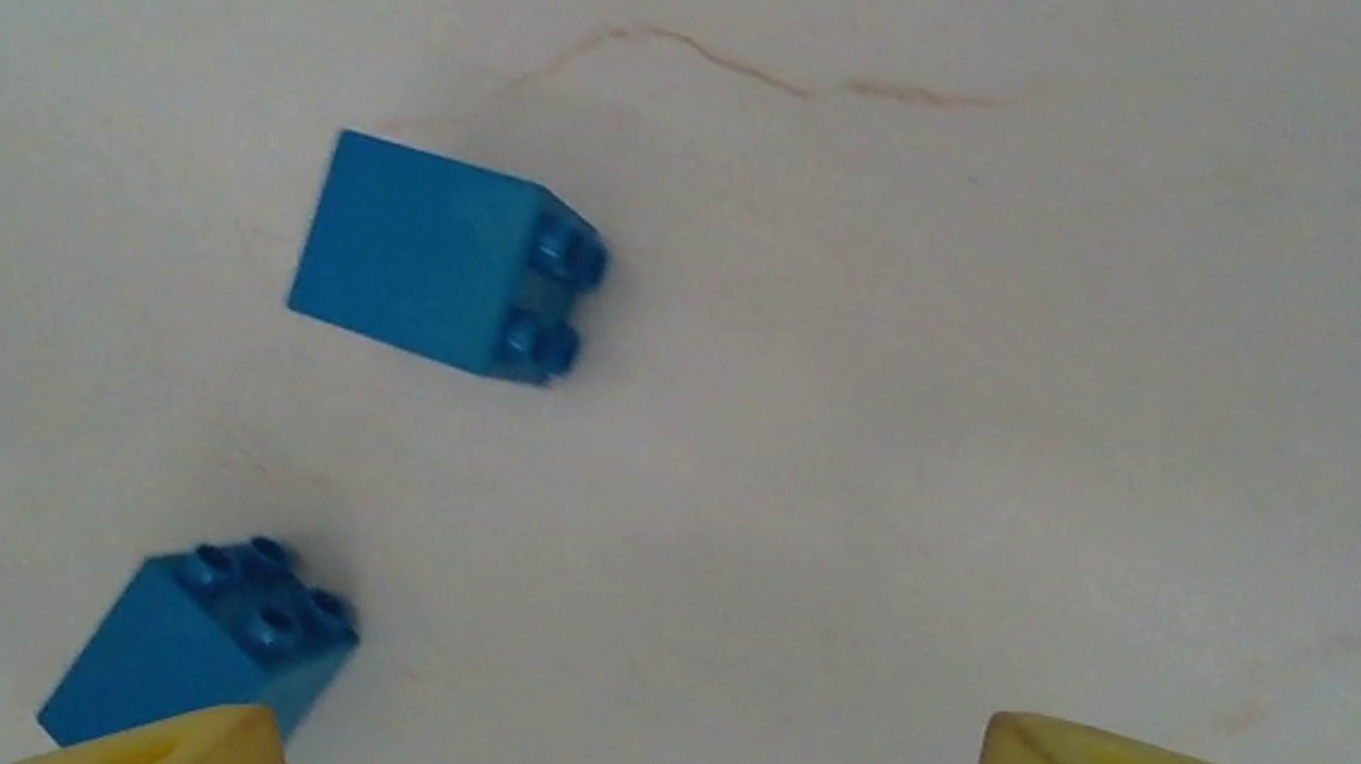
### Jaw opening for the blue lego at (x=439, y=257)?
3.0 cm.

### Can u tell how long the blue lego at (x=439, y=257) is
4.6 cm.

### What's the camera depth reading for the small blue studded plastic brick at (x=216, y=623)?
15.9 cm.

